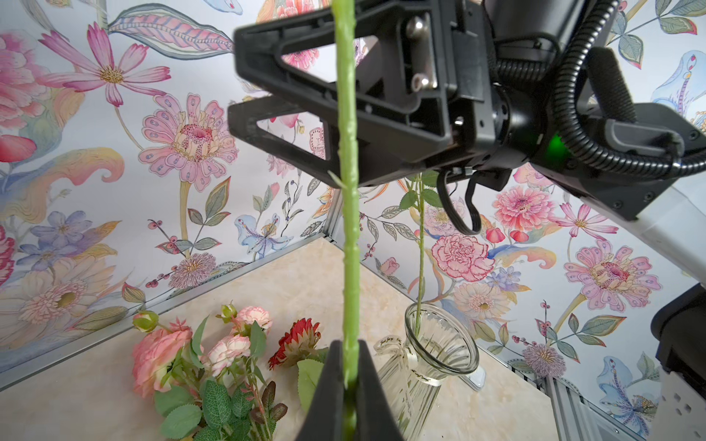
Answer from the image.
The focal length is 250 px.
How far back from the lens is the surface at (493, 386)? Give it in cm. 54.8cm
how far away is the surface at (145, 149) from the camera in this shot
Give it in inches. 13.4in
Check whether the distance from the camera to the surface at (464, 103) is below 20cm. yes
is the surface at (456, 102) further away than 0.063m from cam yes
